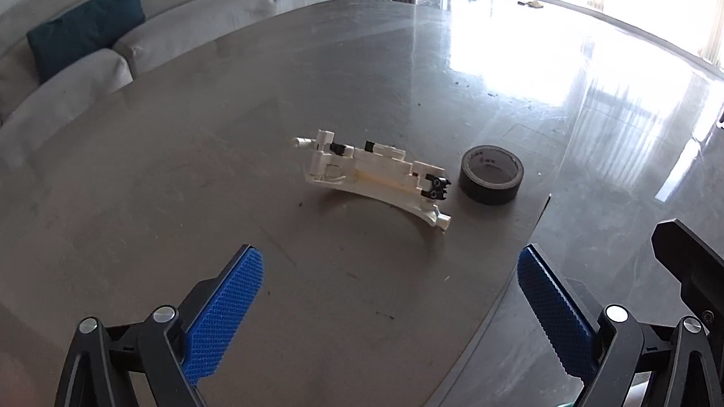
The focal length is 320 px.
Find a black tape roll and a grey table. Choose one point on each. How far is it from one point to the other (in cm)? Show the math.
Black tape roll: at (491, 174), depth ≈ 22.4 cm
Grey table: at (181, 179), depth ≈ 24.3 cm
Offset in the image plane ≈ 26.4 cm
Depth offset = 24.3 − 22.4 = 1.9 cm
Total distance = √(offset in the image plane² + depth offset²) = √(26.4² + 1.9²) = 26.5 cm
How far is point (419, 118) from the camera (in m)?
0.305
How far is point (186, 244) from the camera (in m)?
0.191
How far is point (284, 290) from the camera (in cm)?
17.0
